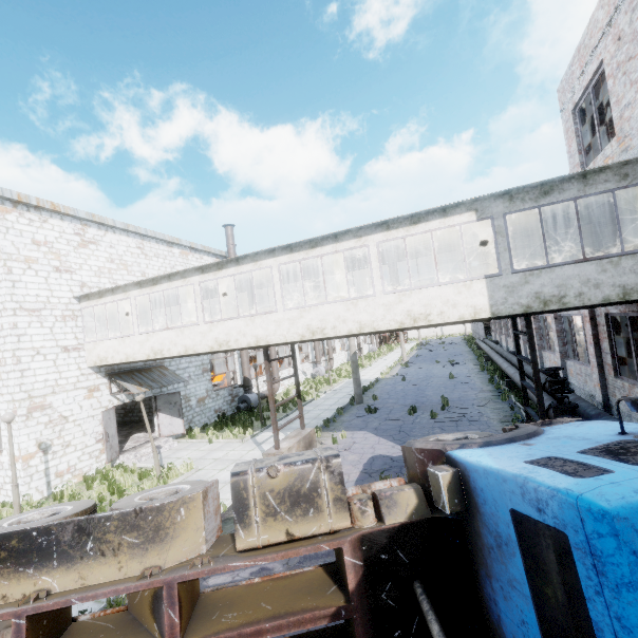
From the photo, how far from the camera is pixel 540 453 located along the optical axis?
3.41 metres

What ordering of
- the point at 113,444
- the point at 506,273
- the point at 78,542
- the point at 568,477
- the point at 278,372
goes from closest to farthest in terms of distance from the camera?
the point at 568,477, the point at 78,542, the point at 506,273, the point at 113,444, the point at 278,372

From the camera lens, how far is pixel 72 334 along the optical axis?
45.3ft

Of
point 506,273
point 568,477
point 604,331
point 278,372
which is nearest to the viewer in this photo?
point 568,477

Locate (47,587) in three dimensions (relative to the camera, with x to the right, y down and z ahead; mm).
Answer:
(-2944, 2909, 3562)

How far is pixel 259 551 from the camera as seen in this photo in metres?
3.85

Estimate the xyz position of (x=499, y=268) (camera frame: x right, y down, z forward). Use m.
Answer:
(4.52, -1.26, 8.61)

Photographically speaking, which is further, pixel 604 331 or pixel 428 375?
pixel 428 375

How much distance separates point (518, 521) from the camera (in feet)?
11.3

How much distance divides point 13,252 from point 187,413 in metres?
11.1

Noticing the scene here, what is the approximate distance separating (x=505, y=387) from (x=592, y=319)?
28.7 feet

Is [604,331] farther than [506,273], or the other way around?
[604,331]

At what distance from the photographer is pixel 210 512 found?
4362 millimetres

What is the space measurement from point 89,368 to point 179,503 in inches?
516

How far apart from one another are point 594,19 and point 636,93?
3268 mm

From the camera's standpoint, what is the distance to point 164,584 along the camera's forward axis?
353 centimetres

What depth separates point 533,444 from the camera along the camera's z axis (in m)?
3.83

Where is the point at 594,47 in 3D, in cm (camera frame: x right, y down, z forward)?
(778, -769, 983)

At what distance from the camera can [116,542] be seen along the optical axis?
374 centimetres

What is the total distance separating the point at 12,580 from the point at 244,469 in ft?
8.64

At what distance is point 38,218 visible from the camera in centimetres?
1324

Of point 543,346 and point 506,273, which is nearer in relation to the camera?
point 506,273

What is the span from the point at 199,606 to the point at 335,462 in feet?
7.86
